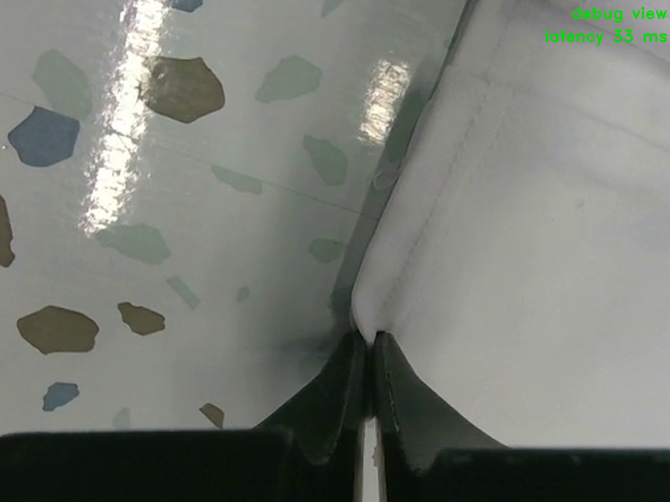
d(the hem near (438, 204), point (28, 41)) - 9.9cm.
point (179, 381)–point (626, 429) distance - 15.2cm.
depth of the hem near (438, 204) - 13.6cm.
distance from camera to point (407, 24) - 12.3cm.
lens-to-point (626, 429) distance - 17.3cm.
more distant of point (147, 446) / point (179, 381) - Point (179, 381).
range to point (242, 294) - 14.2cm.
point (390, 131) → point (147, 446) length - 10.9cm.
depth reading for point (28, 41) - 11.6cm.
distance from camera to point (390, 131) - 13.1cm.
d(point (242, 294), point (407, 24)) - 7.9cm.
